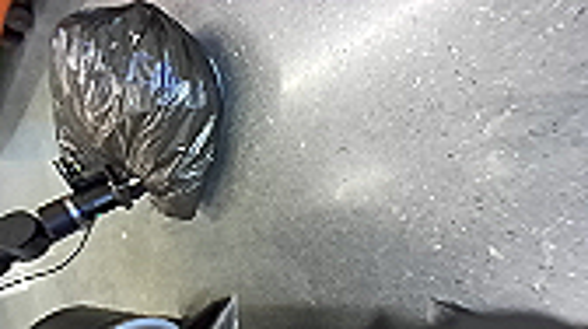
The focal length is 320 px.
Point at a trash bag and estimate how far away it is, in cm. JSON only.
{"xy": [134, 85], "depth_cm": 44.0}
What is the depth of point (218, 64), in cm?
53.7
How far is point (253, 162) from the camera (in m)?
0.520
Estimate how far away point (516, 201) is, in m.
0.316
